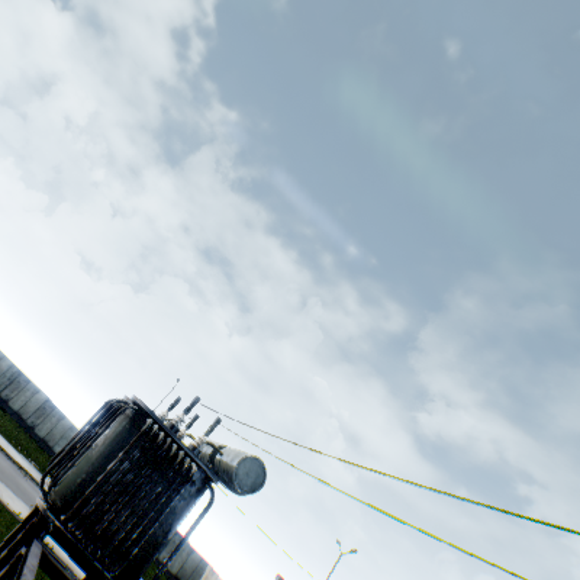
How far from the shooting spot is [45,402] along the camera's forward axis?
45630 mm

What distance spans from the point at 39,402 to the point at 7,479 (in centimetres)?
1962

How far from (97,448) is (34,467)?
100ft

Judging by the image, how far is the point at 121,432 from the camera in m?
10.7

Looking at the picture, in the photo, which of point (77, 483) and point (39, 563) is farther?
point (77, 483)

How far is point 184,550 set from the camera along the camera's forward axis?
160ft

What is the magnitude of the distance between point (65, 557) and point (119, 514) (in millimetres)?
18818

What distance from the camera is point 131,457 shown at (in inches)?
399

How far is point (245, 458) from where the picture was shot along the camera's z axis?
11.4 m

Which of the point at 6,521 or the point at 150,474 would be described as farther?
the point at 6,521

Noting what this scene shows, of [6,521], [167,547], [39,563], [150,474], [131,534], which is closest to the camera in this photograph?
[39,563]

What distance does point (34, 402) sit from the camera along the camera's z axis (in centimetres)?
4520

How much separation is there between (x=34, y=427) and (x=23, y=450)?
8.75 meters

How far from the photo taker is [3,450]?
104 feet

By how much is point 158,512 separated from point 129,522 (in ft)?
2.89

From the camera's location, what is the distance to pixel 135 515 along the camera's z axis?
32.6 ft

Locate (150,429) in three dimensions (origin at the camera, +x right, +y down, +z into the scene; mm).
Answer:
(-3336, 3140, 10883)

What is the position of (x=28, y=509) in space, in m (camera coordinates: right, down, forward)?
(-14.53, 11.80, 25.56)

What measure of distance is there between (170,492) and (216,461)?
1895 mm

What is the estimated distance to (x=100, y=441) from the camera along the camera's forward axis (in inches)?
421

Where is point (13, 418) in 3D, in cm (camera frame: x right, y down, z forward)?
(-2728, 1231, 4422)

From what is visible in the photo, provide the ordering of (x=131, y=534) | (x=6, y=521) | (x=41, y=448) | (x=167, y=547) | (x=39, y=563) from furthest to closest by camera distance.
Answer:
(x=167, y=547) → (x=41, y=448) → (x=6, y=521) → (x=131, y=534) → (x=39, y=563)

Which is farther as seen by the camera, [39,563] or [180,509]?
[180,509]
